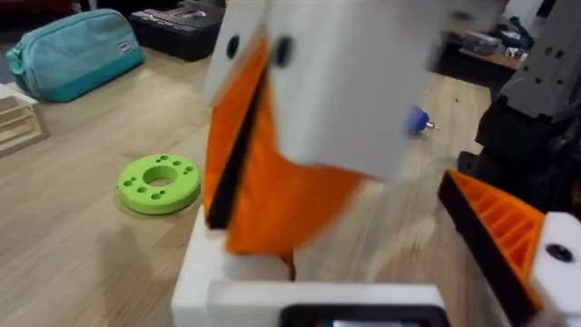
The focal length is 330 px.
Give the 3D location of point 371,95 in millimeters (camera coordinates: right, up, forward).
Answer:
(25, 21, 99)

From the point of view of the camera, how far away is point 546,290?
0.08 meters

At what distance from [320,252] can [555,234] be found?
0.904ft

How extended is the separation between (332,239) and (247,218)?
0.861ft

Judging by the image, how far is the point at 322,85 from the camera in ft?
0.31

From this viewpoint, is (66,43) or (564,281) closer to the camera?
(564,281)

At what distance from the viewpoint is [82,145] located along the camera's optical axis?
0.44m

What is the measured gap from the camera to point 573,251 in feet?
0.29

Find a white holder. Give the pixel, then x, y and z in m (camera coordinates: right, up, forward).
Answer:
(208, 286), at (-0.027, -0.040, 0.110)

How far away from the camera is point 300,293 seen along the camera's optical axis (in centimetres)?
9.9

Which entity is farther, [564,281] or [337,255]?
[337,255]

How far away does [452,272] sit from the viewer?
1.184 ft

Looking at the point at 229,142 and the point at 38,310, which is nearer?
the point at 229,142

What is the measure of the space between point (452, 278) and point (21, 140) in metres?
0.54

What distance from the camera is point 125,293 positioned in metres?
0.29

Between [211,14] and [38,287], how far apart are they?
2.227ft

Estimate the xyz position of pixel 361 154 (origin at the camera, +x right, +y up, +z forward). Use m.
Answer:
(0.023, 0.004, 0.102)

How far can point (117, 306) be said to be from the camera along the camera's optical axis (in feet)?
0.91
